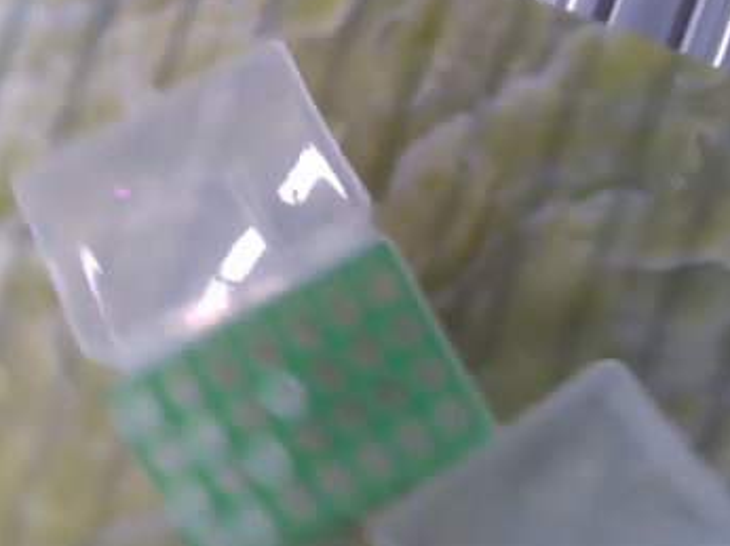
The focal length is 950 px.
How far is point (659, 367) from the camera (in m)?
0.487
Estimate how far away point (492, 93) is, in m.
0.485
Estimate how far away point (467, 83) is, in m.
0.485
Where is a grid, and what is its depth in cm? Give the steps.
Pixel: (317, 407)
Edges: (163, 495), (442, 336)
Size in the image = √((442 − 163)² + (495 − 336)²) = 321 px
Real size ≈ 11.7 cm
Distance from the camera = focal length × real size ÷ size in the image = 950 × 11.7 ÷ 321 = 34.6 cm
